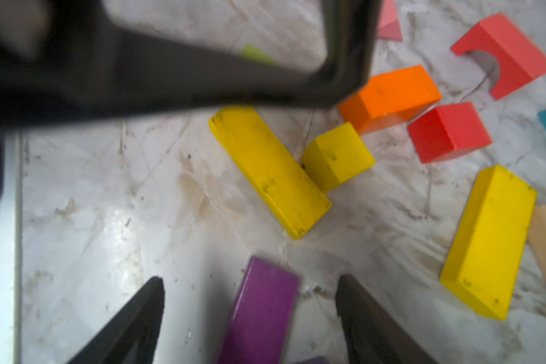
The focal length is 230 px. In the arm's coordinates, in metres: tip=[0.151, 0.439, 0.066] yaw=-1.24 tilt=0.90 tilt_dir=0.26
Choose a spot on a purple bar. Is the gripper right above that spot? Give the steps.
Purple bar: at (259, 311)
Where the gripper would land: (248, 284)
Error right in the picture ≈ 0.007 m
Error up in the picture ≈ -0.012 m
Picture right, in the arm's axes = (cos(yaw), sin(yaw)) = (cos(-1.24), sin(-1.24)) = (0.325, -0.946)
Picture up, in the arm's axes = (-sin(yaw), cos(yaw)) = (0.946, 0.325)
Move = error right · picture right + error up · picture up = 0.007 · (0.325, -0.946) + (-0.012) · (0.946, 0.325) = (-0.009, -0.011) m
Target = tip + move = (0.151, 0.439) + (-0.009, -0.011) = (0.142, 0.428) m
Length of the move = √((-0.009)² + (-0.011)²) = 0.014 m
Lined up (within 0.02 m)? 0.014 < 0.02, so yes
